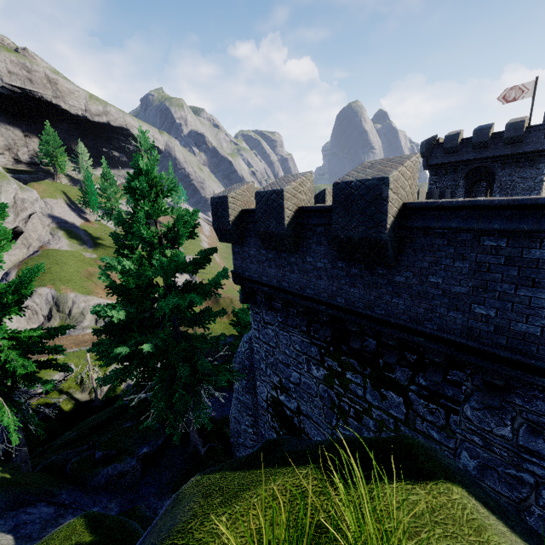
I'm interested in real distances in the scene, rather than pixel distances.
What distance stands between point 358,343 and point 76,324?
4018 cm

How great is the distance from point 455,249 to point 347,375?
193 inches

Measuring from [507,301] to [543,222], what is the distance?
4.32 feet

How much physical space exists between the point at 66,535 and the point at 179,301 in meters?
5.48

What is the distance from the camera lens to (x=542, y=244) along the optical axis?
4039mm

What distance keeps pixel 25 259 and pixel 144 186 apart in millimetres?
49287

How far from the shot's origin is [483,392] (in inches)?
209

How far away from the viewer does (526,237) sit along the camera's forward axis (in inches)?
164

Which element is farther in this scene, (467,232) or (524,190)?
(524,190)

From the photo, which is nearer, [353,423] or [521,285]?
[521,285]

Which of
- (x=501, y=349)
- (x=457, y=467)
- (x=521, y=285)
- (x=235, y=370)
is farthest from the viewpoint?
(x=235, y=370)

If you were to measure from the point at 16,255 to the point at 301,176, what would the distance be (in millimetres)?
55523

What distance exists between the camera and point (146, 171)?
369 inches

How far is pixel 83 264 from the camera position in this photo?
46.6 meters

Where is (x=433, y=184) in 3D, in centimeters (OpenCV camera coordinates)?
(1846, -1014, 3134)

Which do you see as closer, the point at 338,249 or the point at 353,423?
the point at 338,249

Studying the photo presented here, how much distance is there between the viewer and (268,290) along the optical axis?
977 centimetres

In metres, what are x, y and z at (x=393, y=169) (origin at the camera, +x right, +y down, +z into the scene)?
(2.39, -2.03, 5.36)

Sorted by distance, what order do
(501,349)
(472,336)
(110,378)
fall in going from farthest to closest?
(110,378)
(472,336)
(501,349)

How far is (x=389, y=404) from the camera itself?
283 inches

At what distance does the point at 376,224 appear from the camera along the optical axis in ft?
17.9

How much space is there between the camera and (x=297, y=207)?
7.80m

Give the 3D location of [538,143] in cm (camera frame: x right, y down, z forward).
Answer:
(2338, -1133, 2394)
